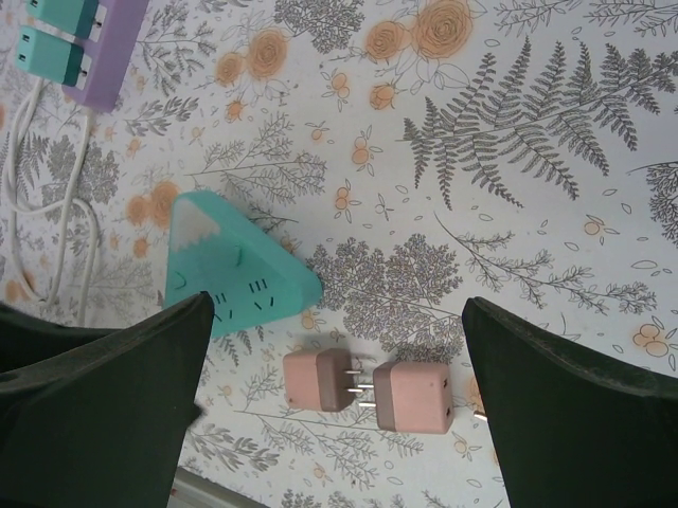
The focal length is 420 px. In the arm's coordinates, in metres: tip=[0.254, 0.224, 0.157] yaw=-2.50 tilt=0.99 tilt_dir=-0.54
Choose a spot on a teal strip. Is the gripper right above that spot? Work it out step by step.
Teal strip: at (49, 56)
Going straight down, the gripper lands at: (450, 284)
Error right in the image ≈ -0.364 m
Error up in the image ≈ 0.210 m
Image right, in the arm's axes = (cos(yaw), sin(yaw)) = (cos(-2.50), sin(-2.50)) = (-0.801, -0.598)
Image up, in the arm's axes = (-sin(yaw), cos(yaw)) = (0.598, -0.801)
Move = error right * image right + error up * image up = -0.364 * (-0.801, -0.598) + 0.210 * (0.598, -0.801) = (0.417, 0.049) m
New position = tip + move = (0.254, 0.224) + (0.417, 0.049) = (0.671, 0.273) m
Length of the move = sqrt(0.417^2 + 0.049^2) = 0.420 m
Lined up (within 0.02 m)? 0.420 >= 0.02, so no
